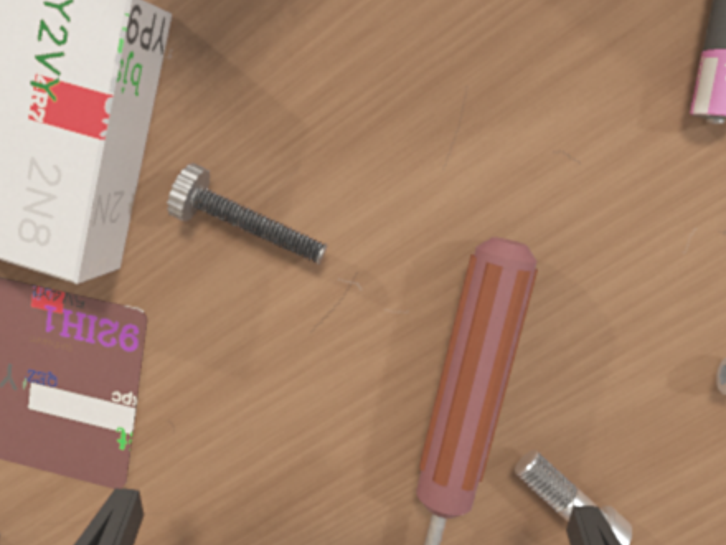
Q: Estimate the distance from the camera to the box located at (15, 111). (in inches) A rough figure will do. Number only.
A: 6
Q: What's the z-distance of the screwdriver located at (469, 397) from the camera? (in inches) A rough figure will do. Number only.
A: 6
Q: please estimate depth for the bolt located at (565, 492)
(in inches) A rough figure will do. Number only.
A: 7
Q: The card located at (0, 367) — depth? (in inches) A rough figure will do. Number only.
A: 8
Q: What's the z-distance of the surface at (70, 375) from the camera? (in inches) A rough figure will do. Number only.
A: 7
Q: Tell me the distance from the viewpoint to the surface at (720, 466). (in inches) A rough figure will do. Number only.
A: 7
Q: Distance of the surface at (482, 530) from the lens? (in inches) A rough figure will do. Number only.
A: 7
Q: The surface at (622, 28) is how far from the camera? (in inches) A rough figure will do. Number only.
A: 6
